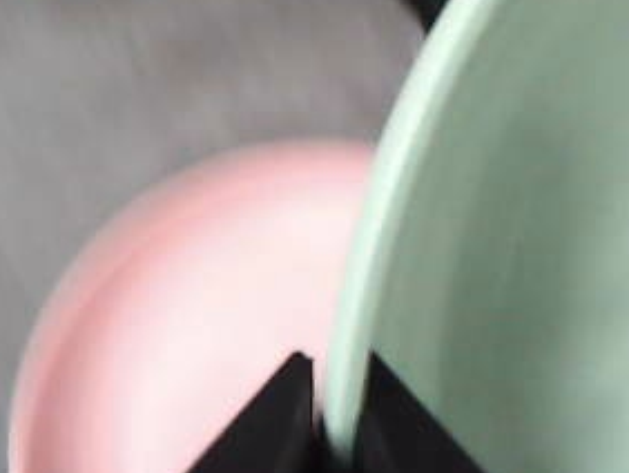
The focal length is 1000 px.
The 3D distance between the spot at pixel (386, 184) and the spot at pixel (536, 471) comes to 7cm.
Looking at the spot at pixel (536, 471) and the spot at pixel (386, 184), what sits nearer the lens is the spot at pixel (386, 184).
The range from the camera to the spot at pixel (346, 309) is 11cm.
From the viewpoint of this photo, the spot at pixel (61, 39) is 44cm away.
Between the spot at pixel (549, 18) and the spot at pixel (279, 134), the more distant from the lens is the spot at pixel (279, 134).
